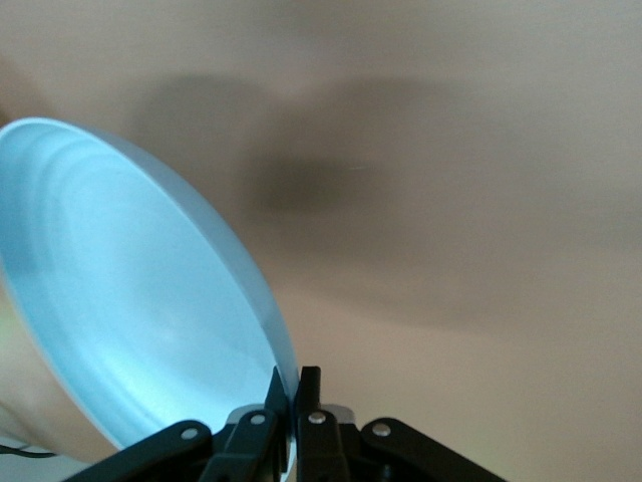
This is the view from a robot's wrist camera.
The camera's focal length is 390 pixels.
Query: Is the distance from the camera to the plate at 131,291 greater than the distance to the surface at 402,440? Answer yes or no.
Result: Yes.
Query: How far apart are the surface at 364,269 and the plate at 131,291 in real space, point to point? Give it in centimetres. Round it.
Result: Around 19 cm.
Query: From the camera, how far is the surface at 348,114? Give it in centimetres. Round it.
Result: Around 26 cm.
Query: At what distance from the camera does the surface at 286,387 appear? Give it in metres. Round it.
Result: Around 0.14 m.
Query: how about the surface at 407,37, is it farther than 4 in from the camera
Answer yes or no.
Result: Yes.
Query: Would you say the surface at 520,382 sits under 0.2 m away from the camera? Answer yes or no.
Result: No.
